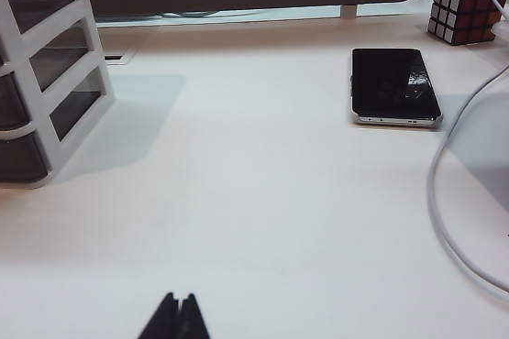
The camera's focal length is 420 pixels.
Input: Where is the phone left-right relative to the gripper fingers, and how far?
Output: Roughly 18.2 centimetres right.
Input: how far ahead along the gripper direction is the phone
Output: About 34.4 centimetres, forward only.
